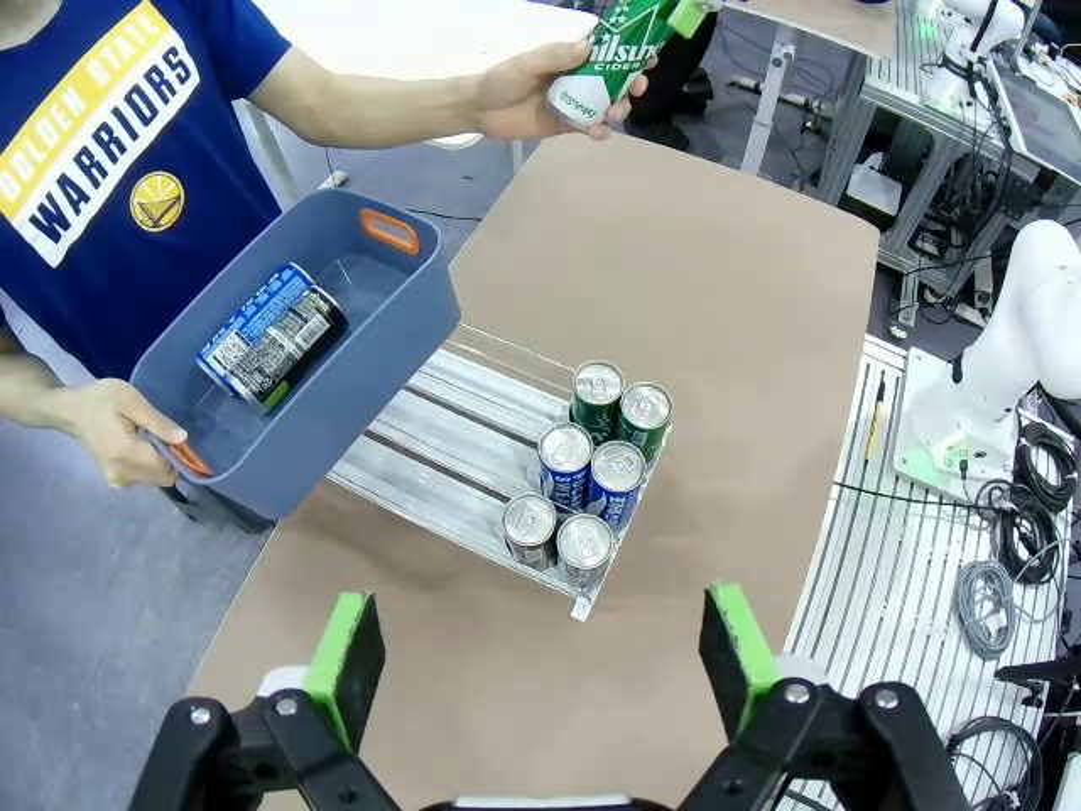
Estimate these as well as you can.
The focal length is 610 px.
**Question:** Is the blue-grey bin at <365, 249> to the left or right of the green can at <647, 404> in the image?
**Answer:** left

**Question:** To get the blue can at <564, 448> over to the blue-grey bin at <365, 249>, would it have to go right or left in the image?
**Answer:** left

**Question:** To bring the dark can at <531, 514> to the blue-grey bin at <365, 249>, is the motion to the right or to the left in the image?
**Answer:** left

**Question:** If the gripper fingers can only open to 90 mm, is the dark can at <531, 514> too wide to fit between them? True or false?
**Answer:** False

**Question:** Estimate the width of the blue can at <564, 448>: is it above 97 mm? True or false?
**Answer:** False

